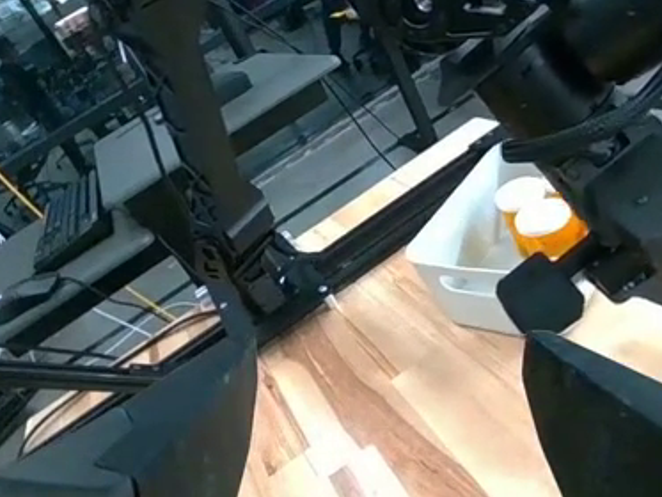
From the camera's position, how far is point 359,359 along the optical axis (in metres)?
0.55

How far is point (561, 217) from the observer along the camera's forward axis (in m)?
0.47

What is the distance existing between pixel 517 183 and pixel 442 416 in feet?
0.74

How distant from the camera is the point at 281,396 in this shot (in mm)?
560

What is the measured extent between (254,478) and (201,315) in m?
0.31

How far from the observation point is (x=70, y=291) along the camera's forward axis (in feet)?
3.00

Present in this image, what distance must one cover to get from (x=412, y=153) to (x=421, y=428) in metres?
2.66

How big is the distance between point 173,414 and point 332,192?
9.803ft

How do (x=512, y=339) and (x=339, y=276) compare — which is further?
(x=339, y=276)

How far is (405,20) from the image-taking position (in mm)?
313

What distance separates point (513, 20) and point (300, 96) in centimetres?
73.6

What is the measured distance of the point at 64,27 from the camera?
10.773 ft

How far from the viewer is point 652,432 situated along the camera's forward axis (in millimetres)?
67

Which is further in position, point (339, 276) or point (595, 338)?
point (339, 276)

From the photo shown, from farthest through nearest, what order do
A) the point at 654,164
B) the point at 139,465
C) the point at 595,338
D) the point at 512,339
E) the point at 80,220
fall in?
the point at 80,220
the point at 512,339
the point at 595,338
the point at 654,164
the point at 139,465

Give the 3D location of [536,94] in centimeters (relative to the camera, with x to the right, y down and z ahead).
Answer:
(10.0, -7.4, 27.6)

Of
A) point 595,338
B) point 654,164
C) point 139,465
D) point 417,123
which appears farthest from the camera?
point 417,123

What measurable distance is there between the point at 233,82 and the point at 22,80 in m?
2.78

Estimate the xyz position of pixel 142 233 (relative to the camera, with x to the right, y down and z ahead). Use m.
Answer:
(-0.315, -0.025, 0.971)

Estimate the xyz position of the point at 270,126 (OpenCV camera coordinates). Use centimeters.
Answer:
(-10.1, -20.6, 97.8)

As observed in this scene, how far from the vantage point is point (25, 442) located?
697 millimetres

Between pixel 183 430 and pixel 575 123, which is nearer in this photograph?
pixel 183 430

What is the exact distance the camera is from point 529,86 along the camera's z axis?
0.28m
